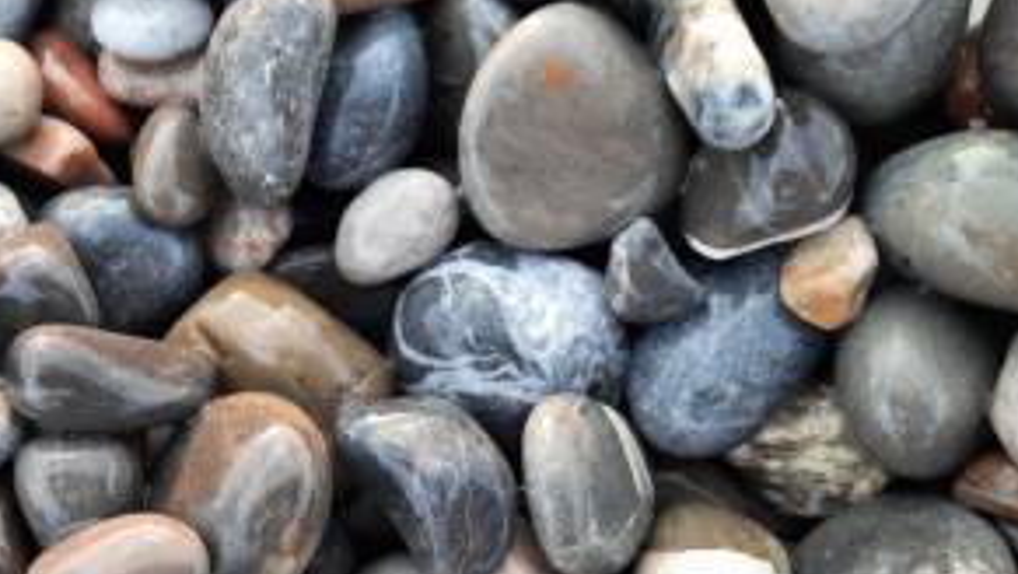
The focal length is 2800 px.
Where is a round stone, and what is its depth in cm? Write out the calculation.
Pixel: (568, 131)
Edges: (547, 250), (589, 8)
Size in pixels = sqrt((589 - 547)^2 + (250 - 8)^2) = 246 px
True size: about 4.0 cm
Depth = focal length * true size / size in pixels = 2800 * 4.0 / 246 = 45.5 cm
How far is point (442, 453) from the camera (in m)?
0.441
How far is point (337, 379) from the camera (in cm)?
46.4
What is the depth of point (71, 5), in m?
0.492
